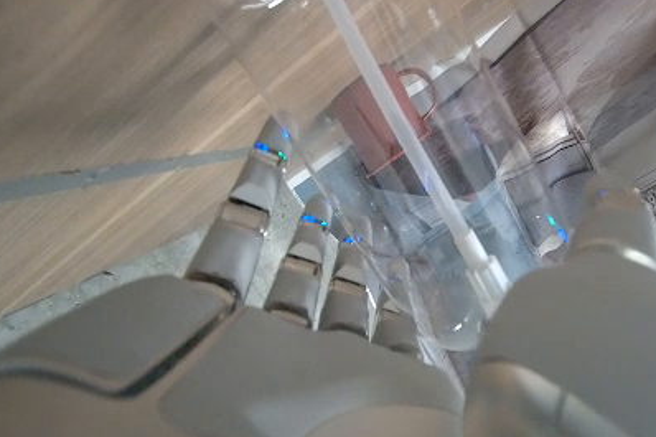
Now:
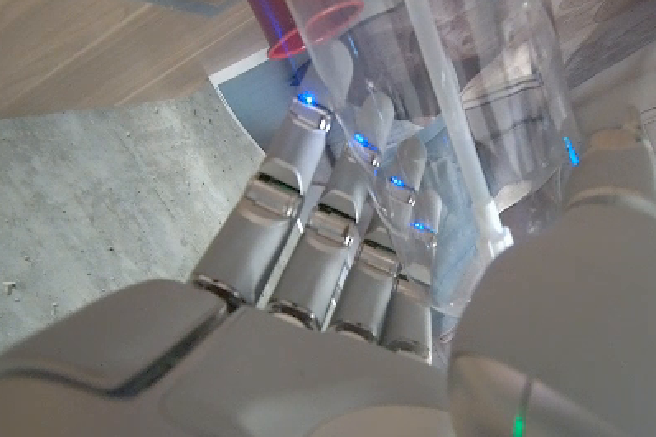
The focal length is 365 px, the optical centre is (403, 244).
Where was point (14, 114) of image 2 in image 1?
[165, 243]
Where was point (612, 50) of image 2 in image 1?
[632, 109]
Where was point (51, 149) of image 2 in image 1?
[186, 264]
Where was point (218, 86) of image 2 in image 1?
[293, 188]
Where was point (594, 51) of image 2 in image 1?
[616, 113]
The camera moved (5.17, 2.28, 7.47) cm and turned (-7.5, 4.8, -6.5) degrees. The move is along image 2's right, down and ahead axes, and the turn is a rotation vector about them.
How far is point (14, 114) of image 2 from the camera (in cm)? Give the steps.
In image 1: (165, 243)
Lens distortion: small, but non-square pixels can throw off triangulation
Estimated depth: about 37.7 cm
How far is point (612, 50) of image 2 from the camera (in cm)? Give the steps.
In image 1: (632, 109)
Lens distortion: small, but non-square pixels can throw off triangulation
Estimated depth: about 58.7 cm
